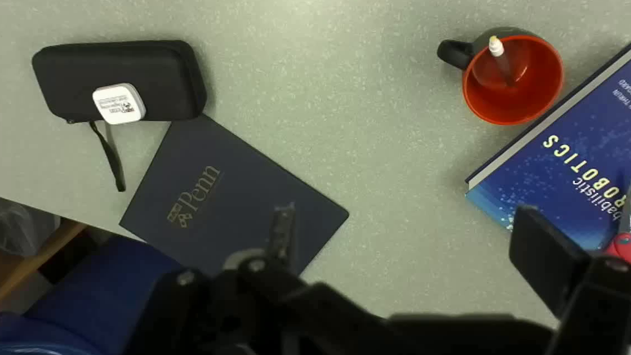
Q1. What is the depth value of the spot at pixel (177, 16), in inches? Just the number.
A1. 20.4

Q2. Which one is less deep in the scene, the spot at pixel (179, 44) or the spot at pixel (543, 8)?
A2. spot at pixel (543, 8)

Q3. How far is the spot at pixel (432, 297) located from the spot at pixel (177, 16), in inches? Just the number.
A3. 21.9

Q4. Estimate the real-world distance between the spot at pixel (180, 18) and the spot at pixel (355, 200). In inches, please. Just the number.
A4. 13.3

Q5. I need to know: is the spot at pixel (180, 18) nearer the camera than the spot at pixel (432, 297) is? Write 1 for yes and 0 for no.
A5. 1

Q6. What's the distance to the spot at pixel (43, 100) from the camera position, in inches? Just the number.
A6. 25.1

Q7. Give me the direct distance from the spot at pixel (43, 100) to the spot at pixel (543, 8). In inches, please. Just the number.
A7. 27.4

Q8. Give me the range from the camera to the spot at pixel (355, 200). In inches, please. Just the number.
A8. 23.5

